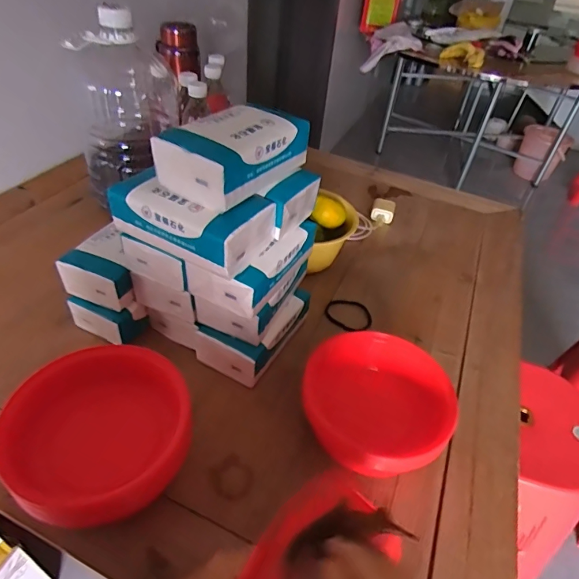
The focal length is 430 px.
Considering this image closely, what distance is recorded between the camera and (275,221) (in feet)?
1.577

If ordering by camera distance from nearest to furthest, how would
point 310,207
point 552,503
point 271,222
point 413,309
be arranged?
point 271,222 → point 310,207 → point 413,309 → point 552,503

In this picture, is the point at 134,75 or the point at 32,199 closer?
the point at 134,75

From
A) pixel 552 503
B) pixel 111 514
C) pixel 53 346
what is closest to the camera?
pixel 111 514

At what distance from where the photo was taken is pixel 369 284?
74.3 cm

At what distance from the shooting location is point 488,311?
71.8 cm

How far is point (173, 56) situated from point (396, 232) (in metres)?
0.561

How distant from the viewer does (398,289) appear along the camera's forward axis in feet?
2.427

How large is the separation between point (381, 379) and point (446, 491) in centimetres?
13.8

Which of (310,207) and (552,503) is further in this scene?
(552,503)

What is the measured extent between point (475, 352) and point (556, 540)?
46.9 centimetres

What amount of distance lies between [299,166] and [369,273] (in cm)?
30.9

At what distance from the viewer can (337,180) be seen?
101.1 centimetres

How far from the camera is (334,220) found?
29.26 inches

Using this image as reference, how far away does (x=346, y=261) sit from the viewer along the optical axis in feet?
2.595

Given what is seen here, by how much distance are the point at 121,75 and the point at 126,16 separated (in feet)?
0.332

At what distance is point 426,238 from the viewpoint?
86.5 cm

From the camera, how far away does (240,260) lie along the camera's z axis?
444mm

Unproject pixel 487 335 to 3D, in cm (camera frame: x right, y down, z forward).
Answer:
(30.8, 7.1, 67.3)

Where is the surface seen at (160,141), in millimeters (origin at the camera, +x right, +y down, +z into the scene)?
(-126, -144, 422)

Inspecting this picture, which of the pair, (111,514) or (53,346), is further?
(53,346)

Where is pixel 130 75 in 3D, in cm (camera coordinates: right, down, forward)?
(-27.5, -36.9, 74.7)

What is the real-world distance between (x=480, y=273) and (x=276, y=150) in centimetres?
50.4
